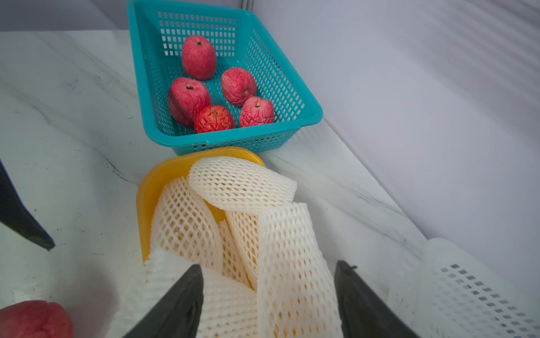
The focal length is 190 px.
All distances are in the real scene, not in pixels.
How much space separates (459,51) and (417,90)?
0.07 m

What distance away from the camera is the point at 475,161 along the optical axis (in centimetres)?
30.2

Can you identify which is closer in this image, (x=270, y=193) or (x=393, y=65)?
(x=270, y=193)

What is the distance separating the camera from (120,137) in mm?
315

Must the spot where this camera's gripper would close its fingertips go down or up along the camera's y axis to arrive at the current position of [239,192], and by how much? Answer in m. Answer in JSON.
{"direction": "up", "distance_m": 0.021}

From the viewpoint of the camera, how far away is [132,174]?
0.948 feet

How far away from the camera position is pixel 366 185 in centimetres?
40.2

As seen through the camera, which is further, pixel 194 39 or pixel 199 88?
pixel 194 39

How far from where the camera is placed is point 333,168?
0.40m

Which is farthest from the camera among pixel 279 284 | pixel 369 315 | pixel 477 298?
pixel 477 298

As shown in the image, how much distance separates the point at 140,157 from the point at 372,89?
0.46 meters

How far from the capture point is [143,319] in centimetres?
6.2

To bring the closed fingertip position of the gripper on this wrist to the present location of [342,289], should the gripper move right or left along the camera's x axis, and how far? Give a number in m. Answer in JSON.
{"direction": "right", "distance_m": 0.034}

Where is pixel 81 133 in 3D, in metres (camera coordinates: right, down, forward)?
(-0.296, -0.046, 0.302)

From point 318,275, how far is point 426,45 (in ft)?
1.23

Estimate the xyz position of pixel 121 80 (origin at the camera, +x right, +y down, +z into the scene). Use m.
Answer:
(-0.292, -0.159, 0.381)

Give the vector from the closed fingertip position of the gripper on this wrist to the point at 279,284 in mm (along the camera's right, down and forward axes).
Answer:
(11, 50, 75)

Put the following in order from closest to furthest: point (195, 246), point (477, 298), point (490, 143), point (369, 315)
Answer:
point (369, 315)
point (195, 246)
point (477, 298)
point (490, 143)

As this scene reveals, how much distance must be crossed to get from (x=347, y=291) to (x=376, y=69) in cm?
41.9

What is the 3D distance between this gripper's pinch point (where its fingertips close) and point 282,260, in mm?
92

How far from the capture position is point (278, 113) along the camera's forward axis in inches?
15.73

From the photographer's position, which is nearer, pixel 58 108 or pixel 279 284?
pixel 279 284

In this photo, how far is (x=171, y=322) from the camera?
0.07m

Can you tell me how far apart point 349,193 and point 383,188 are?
9.2 cm

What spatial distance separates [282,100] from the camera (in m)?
0.39

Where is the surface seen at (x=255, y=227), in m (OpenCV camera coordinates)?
(-0.014, 0.075, 0.242)

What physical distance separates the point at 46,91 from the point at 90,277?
0.32 m
